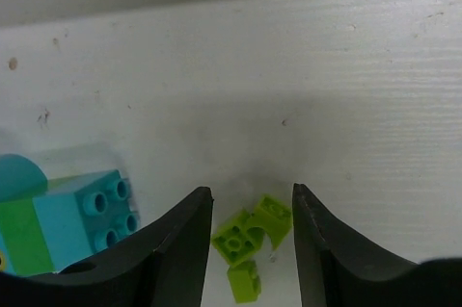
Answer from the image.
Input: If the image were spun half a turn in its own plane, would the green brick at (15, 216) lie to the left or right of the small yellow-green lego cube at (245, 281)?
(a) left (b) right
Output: (b) right
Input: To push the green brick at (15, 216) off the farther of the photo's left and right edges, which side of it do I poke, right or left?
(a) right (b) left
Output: (b) left
